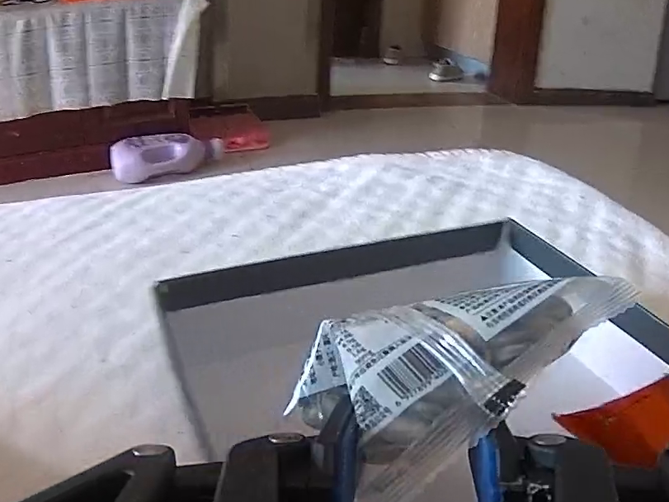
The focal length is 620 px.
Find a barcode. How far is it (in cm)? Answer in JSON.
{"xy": [412, 372], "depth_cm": 13.9}
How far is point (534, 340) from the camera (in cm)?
15.1
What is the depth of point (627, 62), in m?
2.955
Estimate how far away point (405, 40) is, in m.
3.647
